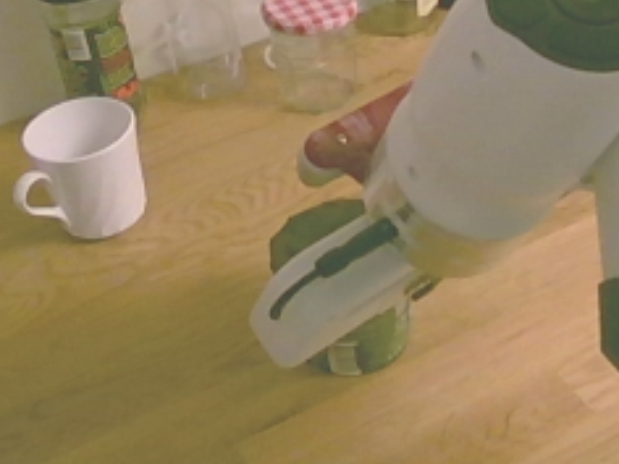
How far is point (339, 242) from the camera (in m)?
0.506
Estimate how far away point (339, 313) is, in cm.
50.0
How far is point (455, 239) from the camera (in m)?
0.479
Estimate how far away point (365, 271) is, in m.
0.503
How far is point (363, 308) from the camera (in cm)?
53.4
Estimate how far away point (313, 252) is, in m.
0.500
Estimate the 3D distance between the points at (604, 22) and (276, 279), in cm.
21.2
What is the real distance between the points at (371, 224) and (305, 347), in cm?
7.0
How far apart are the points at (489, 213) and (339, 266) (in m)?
0.076
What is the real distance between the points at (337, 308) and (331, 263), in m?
0.026
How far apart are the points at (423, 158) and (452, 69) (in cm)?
5.8
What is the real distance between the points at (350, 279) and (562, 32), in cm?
17.8
